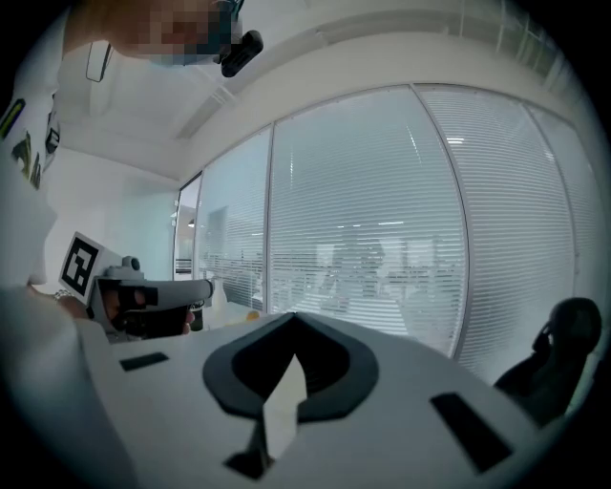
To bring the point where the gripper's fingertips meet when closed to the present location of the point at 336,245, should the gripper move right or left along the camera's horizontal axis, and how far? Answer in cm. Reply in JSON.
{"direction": "right", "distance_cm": 17.8}

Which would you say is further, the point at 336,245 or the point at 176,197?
the point at 176,197

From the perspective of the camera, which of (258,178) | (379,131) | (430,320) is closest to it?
(430,320)

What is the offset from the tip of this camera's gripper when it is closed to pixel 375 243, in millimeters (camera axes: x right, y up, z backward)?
(354, 48, -549)

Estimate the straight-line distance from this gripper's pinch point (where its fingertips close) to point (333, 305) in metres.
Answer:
0.69

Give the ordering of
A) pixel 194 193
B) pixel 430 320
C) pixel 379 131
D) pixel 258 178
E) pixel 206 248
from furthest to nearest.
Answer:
pixel 194 193
pixel 206 248
pixel 258 178
pixel 379 131
pixel 430 320

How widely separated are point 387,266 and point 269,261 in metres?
0.69

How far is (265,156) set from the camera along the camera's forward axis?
1.04 m

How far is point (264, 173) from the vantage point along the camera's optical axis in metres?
1.02

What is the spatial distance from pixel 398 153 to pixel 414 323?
86.5 cm

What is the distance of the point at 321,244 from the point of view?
785mm

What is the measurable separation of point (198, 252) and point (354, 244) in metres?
1.61

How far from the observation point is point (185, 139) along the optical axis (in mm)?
1862

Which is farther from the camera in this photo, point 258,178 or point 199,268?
point 199,268

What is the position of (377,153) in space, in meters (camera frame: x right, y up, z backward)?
(0.408, 0.492, -0.674)

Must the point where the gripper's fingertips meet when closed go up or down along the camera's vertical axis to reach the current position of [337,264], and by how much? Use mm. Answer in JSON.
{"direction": "down", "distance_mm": 61}

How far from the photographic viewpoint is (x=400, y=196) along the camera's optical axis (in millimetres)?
613

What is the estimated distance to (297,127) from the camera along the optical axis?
94.2 centimetres

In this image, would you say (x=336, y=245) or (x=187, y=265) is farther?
(x=187, y=265)

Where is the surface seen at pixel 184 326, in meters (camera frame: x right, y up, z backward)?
(-0.197, -0.139, -0.178)

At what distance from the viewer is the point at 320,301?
755 mm

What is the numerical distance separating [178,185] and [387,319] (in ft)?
10.29

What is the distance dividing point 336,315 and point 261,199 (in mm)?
909

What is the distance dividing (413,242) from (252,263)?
0.99 metres

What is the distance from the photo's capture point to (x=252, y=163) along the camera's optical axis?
1099 millimetres

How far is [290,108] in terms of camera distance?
96.0 centimetres

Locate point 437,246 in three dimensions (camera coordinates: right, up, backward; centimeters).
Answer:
(60.8, -2.2, -51.7)
